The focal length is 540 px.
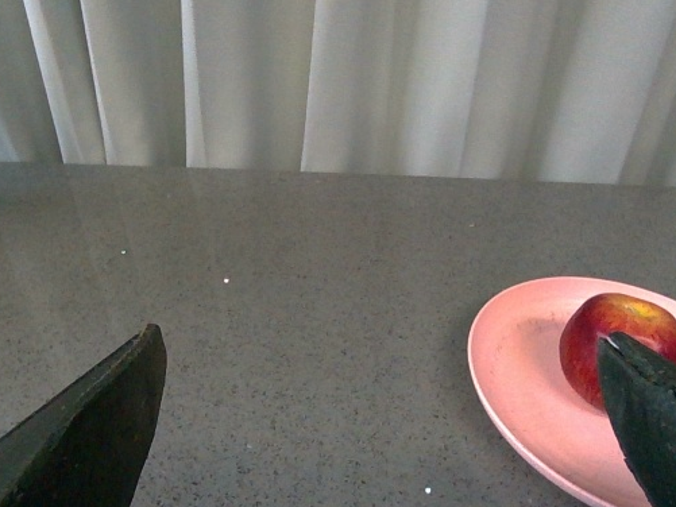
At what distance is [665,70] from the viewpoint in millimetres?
628

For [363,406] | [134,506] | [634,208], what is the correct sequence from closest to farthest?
[134,506] → [363,406] → [634,208]

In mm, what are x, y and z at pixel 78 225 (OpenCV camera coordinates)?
(-292, -31, 597)

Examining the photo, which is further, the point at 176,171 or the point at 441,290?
the point at 176,171

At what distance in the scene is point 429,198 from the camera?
660 millimetres

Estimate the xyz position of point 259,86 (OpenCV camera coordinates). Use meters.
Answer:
(-0.098, -0.208, 0.662)

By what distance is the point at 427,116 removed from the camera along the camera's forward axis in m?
0.666

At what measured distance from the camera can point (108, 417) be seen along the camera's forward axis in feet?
0.263

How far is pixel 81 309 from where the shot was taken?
0.477 m

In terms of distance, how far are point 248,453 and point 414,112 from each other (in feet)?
1.532

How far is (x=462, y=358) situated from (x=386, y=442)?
0.104 metres

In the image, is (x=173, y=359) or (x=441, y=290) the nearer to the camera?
(x=173, y=359)

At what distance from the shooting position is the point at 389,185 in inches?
27.21

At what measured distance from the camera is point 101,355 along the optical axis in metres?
0.429

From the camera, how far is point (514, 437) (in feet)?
1.113

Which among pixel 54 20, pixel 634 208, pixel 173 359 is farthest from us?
pixel 634 208

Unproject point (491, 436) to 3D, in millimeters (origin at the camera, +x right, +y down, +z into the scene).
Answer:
(105, 125, 373)

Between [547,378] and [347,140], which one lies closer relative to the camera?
[547,378]

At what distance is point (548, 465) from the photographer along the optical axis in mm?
327

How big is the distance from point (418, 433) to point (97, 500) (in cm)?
32.1

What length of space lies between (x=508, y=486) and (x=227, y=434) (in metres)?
0.185

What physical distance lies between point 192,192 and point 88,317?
243 millimetres

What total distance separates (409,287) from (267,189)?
0.832 feet
